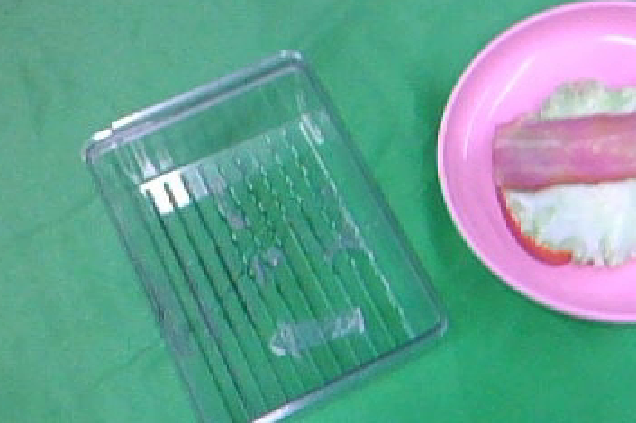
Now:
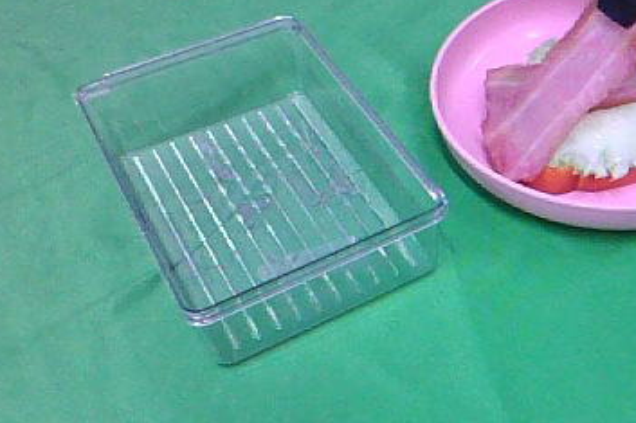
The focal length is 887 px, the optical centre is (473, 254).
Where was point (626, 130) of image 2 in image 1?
[628, 212]
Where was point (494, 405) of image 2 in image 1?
out of view
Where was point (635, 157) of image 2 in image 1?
[633, 245]
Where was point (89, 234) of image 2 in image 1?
[109, 285]
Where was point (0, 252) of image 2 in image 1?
[29, 302]
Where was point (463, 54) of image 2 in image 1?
[474, 99]
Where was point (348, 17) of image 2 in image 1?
[359, 6]
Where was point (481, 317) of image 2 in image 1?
[473, 407]
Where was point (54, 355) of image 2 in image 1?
out of view
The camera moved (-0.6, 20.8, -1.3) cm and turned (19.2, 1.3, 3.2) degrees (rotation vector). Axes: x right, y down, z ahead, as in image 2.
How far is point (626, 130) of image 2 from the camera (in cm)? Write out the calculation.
Same point in image 1: (628, 212)
Lens distortion: small
Corrected for the turn = (628, 212) rotated by (-19.2, -1.3, -3.2) degrees = (619, 507)
Parallax in y = 507 − 130 = 377 px
Pixels from centre = 507 − 254 = 253 px
Depth = (focal length × move down − pixels from centre × move ahead) ÷ parallax = (887 × 20.8 − 253 × (-1.3)) ÷ 377 = (18449.6 − (-328.9)) ÷ 377 = 18778.5 ÷ 377 = 49.8 cm
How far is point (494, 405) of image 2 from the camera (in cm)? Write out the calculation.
Same point in image 1: out of view, so can't triangulate
Depth by eye ≈ 41.2 cm
